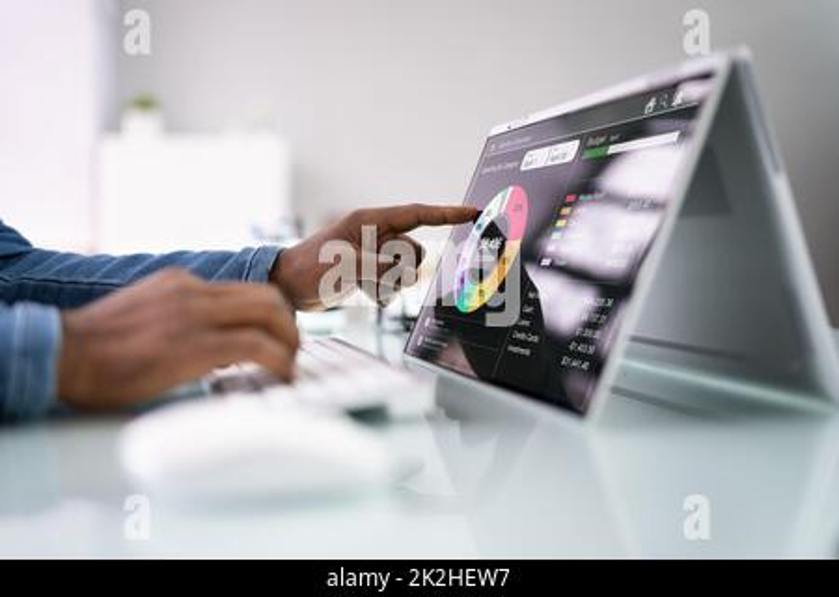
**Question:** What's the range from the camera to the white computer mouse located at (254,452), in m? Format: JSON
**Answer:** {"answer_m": 0.478}

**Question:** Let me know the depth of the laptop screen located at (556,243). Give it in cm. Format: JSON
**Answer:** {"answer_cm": 70.9}

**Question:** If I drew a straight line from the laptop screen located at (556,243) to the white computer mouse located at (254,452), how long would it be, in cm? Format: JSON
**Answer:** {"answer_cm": 28.7}

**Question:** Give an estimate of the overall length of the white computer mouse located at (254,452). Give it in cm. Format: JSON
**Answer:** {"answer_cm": 11.3}

